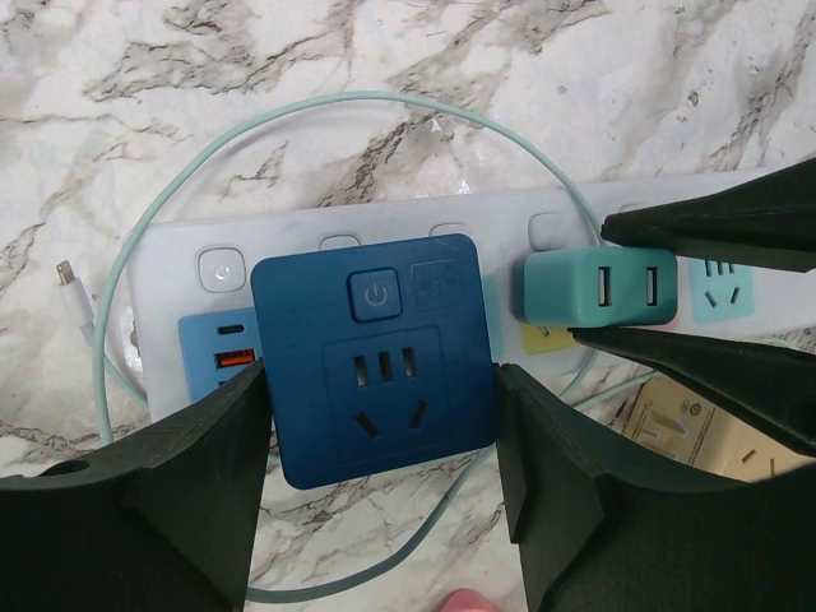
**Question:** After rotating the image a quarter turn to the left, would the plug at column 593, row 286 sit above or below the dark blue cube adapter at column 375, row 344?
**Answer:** above

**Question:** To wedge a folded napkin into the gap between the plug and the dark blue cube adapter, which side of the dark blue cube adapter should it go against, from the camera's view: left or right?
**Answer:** right

